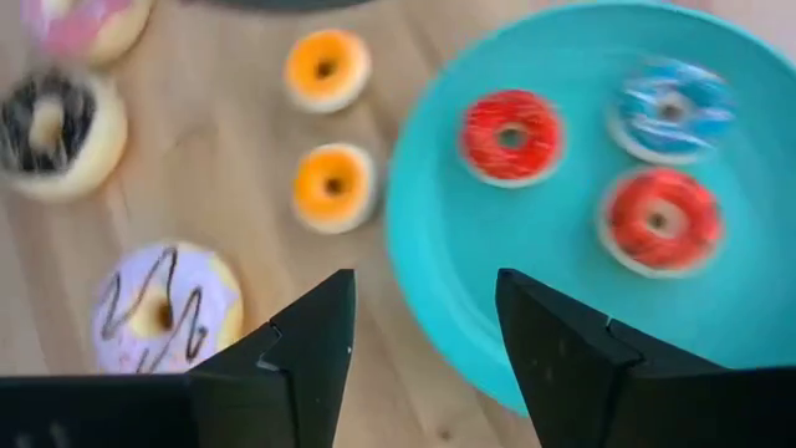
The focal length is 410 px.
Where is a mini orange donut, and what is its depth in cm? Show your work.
Pixel: (327, 67)
Endpoints: (285, 71), (370, 71)
Size in pixels = 370 - 285 = 85 px
Physical size ≈ 4.7 cm
Depth = focal length × physical size / size in pixels = 410 × 4.7 / 85 = 22.7 cm
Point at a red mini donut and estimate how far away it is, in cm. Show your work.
Pixel: (513, 144)
Endpoints: (463, 138), (561, 138)
Size in pixels = 561 - 463 = 98 px
Physical size ≈ 4.6 cm
Depth = focal length × physical size / size in pixels = 410 × 4.6 / 98 = 19.2 cm
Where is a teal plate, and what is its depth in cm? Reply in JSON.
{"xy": [470, 228], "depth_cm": 21.2}
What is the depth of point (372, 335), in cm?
21.4
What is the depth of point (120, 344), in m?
0.209
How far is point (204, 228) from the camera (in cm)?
23.9
